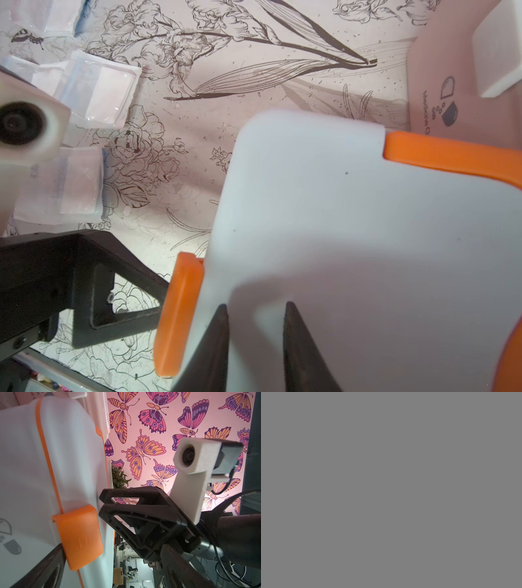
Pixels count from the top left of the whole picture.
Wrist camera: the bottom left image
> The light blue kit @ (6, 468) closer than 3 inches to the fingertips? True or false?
False.
